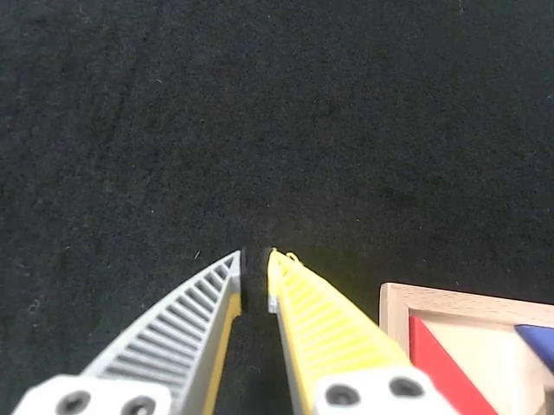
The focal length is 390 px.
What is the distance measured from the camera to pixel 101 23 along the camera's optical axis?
21.8 cm

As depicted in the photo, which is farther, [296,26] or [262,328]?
[296,26]

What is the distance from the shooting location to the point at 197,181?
0.620 ft

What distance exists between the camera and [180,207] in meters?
0.18

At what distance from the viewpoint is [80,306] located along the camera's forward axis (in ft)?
0.53

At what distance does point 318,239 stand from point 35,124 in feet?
0.48

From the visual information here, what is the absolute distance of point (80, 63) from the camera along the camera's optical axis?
0.677ft

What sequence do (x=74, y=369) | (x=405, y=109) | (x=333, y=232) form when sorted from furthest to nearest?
1. (x=405, y=109)
2. (x=333, y=232)
3. (x=74, y=369)

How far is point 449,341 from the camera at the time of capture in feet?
0.56

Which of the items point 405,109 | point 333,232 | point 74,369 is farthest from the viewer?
point 405,109

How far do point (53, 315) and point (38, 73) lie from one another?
0.403 ft

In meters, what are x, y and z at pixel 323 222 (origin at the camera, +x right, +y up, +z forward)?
(0.027, -0.010, 0.189)

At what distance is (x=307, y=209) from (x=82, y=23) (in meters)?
0.16

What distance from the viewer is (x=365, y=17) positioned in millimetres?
244

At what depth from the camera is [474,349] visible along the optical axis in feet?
0.57

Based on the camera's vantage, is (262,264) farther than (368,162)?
No

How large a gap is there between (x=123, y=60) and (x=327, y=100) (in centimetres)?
11.1

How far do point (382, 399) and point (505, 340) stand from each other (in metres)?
0.14

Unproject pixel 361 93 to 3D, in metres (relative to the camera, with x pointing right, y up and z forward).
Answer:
(0.052, 0.061, 0.221)

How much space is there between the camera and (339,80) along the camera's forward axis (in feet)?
0.73

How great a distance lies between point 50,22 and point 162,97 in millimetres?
77

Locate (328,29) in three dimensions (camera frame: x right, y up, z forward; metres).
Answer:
(0.036, 0.104, 0.237)

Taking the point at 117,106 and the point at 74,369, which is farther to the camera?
the point at 117,106
